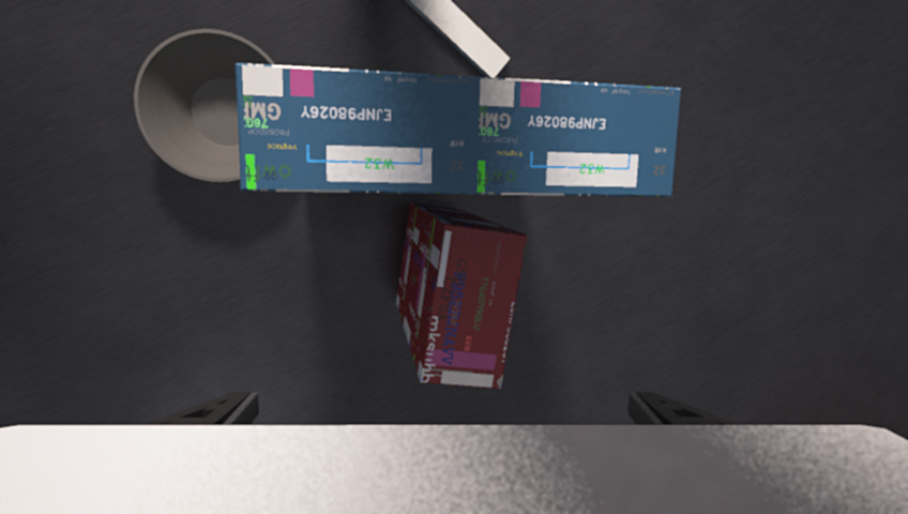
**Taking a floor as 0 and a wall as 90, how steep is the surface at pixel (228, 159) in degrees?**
54°.

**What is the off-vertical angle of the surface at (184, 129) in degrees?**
36°.

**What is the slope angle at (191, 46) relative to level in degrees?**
55°.

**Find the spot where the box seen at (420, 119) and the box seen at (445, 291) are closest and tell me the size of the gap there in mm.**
17 mm.

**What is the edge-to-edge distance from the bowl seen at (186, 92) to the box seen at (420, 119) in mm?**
4 mm.

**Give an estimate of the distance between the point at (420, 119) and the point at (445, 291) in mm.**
102 mm.

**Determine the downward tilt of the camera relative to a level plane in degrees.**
76°.

